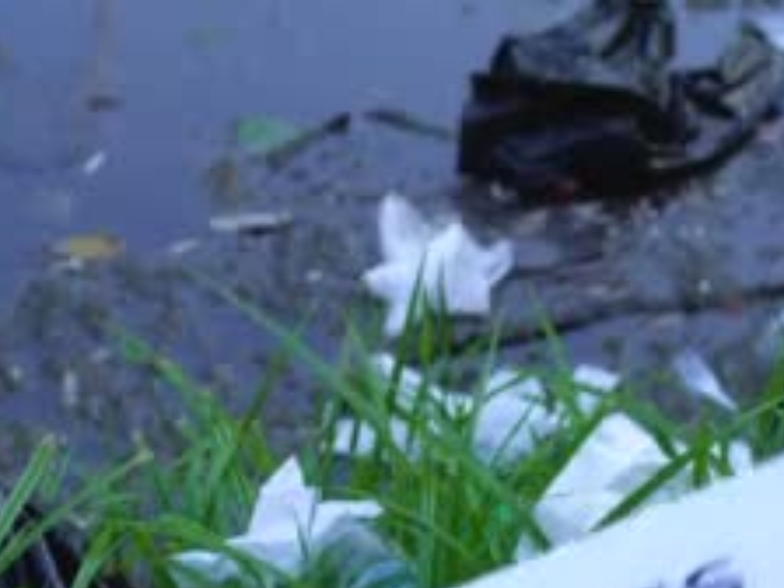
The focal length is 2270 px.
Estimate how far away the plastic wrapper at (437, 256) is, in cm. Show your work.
Edges: (368, 269), (512, 269)
Real span ≈ 22.6 cm
Span in the image = 512 − 368 = 144 px
Depth = focal length × real span / span in the image = 2270 × 22.6 / 144 = 356.3 cm
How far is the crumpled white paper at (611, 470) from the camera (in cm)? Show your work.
Edges: (542, 534), (647, 429)
Real span ≈ 16.0 cm
Span in the image = √((647 − 542)² + (534 − 429)²) = 148 px
Depth = focal length × real span / span in the image = 2270 × 16.0 / 148 = 245.4 cm
